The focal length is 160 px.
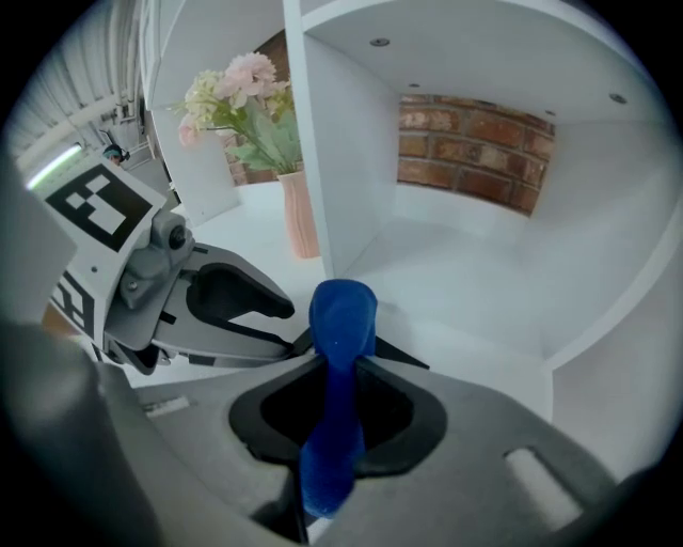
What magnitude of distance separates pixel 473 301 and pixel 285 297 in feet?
0.691

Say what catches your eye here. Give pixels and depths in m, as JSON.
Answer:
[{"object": "cloth", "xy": [342, 316], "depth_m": 0.117}]

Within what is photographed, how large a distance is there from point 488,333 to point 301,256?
273mm

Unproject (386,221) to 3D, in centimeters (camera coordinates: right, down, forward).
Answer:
(8.3, -10.0, 29.9)

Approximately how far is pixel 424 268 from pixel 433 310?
0.215ft

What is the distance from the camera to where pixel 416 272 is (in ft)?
0.654

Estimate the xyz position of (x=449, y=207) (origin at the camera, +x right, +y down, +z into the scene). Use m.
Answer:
(0.197, -0.122, 0.257)

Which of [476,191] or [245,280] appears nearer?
[245,280]

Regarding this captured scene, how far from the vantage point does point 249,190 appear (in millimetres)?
560

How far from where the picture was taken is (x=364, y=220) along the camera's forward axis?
210 millimetres

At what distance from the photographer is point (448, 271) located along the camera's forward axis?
0.639 ft

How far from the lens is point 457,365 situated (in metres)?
0.121

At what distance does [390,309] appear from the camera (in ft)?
0.558

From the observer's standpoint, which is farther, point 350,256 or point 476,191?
point 476,191

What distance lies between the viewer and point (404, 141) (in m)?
0.289

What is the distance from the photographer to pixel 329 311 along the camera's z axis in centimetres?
12.1

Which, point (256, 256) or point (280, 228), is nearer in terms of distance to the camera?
point (256, 256)
